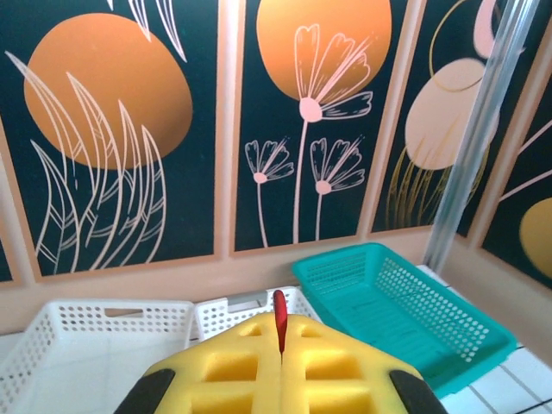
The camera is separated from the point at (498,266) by 80.6 centimeters.
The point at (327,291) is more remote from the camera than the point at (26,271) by 19.9 centimeters.
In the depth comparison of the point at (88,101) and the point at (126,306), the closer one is the point at (88,101).
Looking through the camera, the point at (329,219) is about 77.9 centimeters away.
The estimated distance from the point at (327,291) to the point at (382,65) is 49.1 centimeters.
